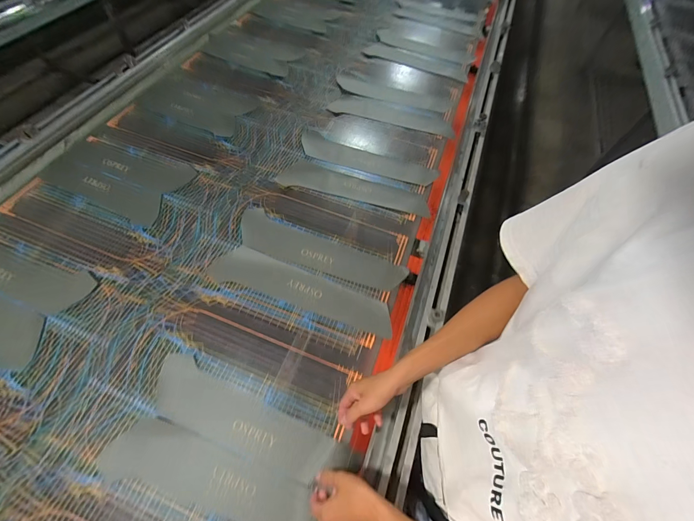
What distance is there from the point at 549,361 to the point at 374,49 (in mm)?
1634

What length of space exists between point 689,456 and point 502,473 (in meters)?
0.19

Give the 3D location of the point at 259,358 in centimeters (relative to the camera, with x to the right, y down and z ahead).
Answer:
(-18.9, 21.1, 64.3)

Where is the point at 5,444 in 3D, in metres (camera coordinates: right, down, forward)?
(-0.626, 0.338, 0.548)

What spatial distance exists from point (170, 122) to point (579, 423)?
1.20 metres

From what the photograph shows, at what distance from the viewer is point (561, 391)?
0.871 ft

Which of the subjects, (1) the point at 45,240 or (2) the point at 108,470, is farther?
(1) the point at 45,240

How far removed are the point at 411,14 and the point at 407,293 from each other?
1881 millimetres

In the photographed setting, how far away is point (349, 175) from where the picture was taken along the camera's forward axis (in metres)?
0.94

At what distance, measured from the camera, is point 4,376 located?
600 mm

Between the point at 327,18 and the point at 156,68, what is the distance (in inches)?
35.73

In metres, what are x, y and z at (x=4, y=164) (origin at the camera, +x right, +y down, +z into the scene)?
(-0.965, -0.271, 0.841)

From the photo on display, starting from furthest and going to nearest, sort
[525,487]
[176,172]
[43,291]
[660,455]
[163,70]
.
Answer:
[163,70] > [176,172] > [43,291] > [525,487] > [660,455]

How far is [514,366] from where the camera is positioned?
0.35 meters

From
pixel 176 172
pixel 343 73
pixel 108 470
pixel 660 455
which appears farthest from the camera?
pixel 343 73

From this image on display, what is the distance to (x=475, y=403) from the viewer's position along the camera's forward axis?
37.1cm

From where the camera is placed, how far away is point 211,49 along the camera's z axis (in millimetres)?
1221

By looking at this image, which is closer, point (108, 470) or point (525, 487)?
point (525, 487)

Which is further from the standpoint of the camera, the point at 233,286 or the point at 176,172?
the point at 176,172

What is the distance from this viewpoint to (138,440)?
1.800ft

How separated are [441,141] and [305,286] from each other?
782 millimetres

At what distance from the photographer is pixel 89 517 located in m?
0.50

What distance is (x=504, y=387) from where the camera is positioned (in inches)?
13.58
